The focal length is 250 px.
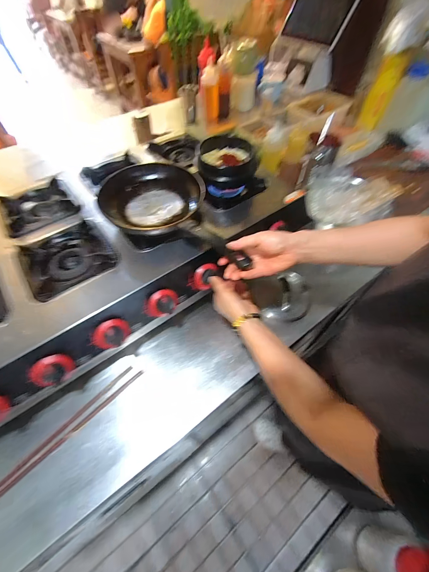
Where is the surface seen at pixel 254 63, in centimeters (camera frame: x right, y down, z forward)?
(17.2, -97.0, 108.3)

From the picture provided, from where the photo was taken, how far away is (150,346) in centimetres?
56.5

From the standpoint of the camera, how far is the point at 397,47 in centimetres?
82.5

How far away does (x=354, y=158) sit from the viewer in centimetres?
97.0

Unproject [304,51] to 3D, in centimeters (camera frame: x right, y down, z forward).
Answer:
(39.7, -102.9, 109.1)

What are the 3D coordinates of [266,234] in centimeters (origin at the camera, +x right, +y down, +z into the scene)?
(8.5, -8.5, 40.8)

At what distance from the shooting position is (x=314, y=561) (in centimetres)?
83.6

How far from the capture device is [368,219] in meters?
0.70

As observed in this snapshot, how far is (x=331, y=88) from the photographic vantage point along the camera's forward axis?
3.746 feet

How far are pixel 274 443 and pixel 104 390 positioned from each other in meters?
0.90

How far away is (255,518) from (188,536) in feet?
0.89

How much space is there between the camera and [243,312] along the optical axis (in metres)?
0.46

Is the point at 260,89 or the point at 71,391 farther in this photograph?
the point at 260,89

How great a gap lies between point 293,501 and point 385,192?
1185mm

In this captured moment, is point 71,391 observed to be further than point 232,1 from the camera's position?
No

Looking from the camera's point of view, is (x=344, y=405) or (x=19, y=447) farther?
(x=19, y=447)

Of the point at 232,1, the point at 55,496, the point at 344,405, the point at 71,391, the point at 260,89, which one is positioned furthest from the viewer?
the point at 260,89

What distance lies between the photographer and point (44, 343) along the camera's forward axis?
16.79 inches

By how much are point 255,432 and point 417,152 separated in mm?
1357

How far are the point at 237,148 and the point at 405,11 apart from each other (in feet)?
2.38

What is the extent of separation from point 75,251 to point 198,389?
414mm

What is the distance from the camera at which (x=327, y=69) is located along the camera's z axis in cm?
109.2

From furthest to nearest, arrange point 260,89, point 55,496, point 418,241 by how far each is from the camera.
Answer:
1. point 260,89
2. point 55,496
3. point 418,241
